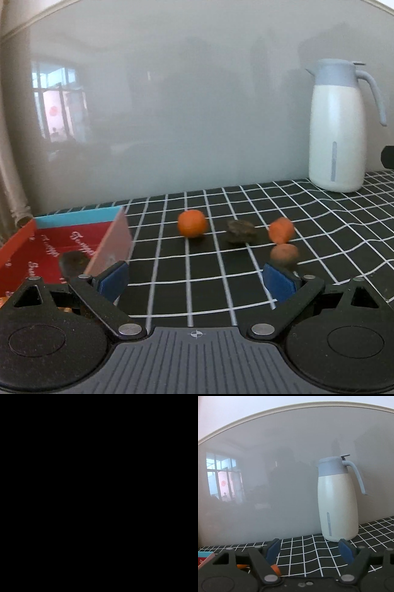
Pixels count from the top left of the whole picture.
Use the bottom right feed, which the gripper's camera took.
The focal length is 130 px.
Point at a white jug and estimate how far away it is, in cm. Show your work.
Location: (338, 507)
Endpoints: (317, 499), (356, 497)
Size in pixels = sqrt((356 - 317)**2 + (499 - 497)**2) = 39 px
True size ~ 12.1 cm
Distance = focal length * true size / size in pixels = 130 * 12.1 / 39 = 40.3 cm
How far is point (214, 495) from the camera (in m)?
0.471
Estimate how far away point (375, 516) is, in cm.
51.9
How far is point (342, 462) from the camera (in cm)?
35.5
